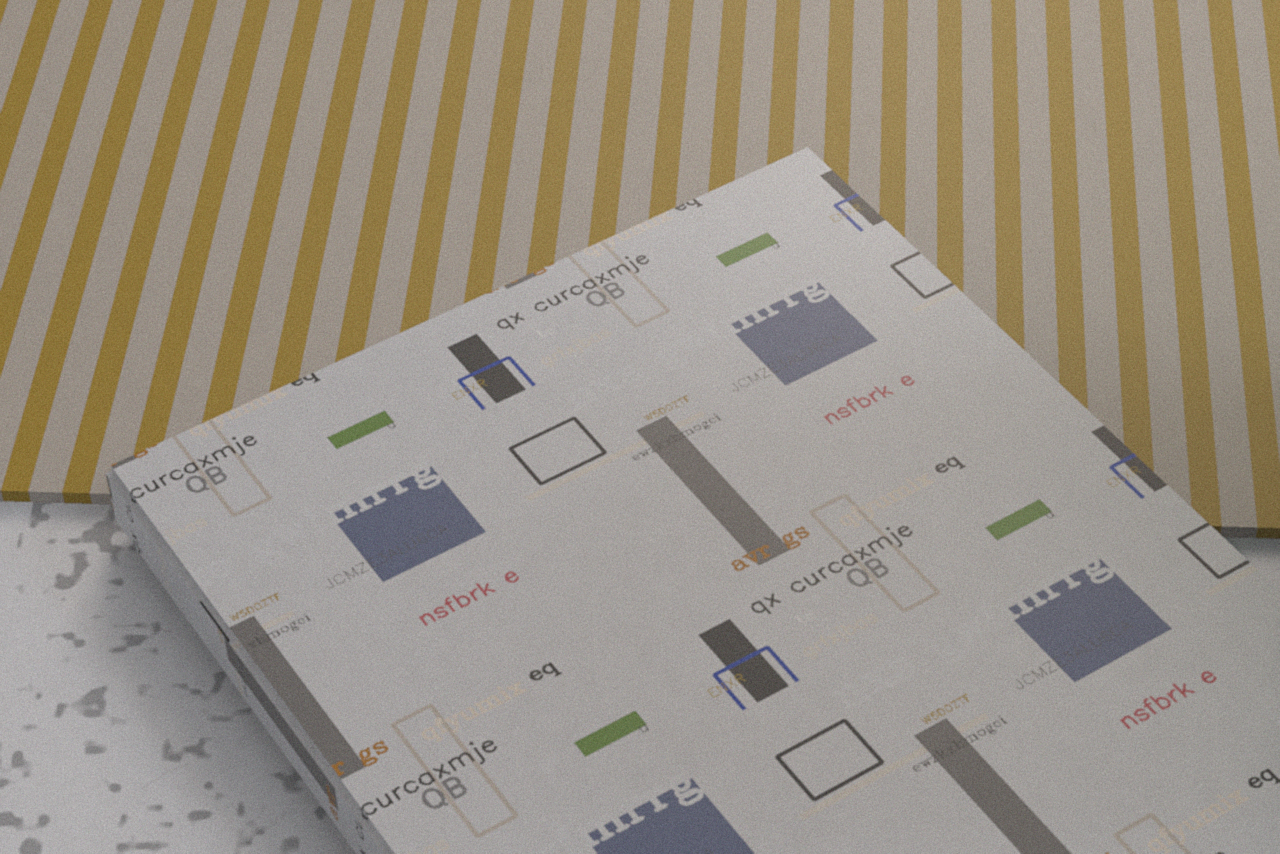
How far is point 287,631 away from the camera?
406 millimetres

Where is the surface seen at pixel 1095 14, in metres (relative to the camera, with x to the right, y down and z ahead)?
(0.075, -0.067, 0.507)

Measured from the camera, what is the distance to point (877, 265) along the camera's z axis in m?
0.451

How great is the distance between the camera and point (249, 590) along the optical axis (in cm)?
41.1

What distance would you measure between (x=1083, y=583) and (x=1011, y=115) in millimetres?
108

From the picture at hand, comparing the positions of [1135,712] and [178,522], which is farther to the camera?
[178,522]

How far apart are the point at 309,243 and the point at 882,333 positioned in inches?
3.64

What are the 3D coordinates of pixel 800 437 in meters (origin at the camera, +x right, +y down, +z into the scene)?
(0.022, 0.001, 0.427)

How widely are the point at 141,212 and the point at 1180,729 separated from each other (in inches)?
7.30

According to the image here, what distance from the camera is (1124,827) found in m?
0.380

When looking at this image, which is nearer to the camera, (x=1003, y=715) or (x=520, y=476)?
(x=1003, y=715)

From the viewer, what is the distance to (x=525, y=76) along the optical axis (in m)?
0.500

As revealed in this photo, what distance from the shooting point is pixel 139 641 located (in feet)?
1.386

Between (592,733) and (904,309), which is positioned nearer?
(592,733)

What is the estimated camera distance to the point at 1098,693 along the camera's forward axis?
394 millimetres

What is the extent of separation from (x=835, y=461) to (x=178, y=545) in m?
0.090

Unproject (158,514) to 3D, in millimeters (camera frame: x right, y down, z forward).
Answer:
(-65, 12, 421)

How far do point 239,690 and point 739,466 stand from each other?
74 mm

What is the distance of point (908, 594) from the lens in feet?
1.335

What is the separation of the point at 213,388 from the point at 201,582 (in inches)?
1.91

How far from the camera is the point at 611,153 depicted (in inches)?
19.15
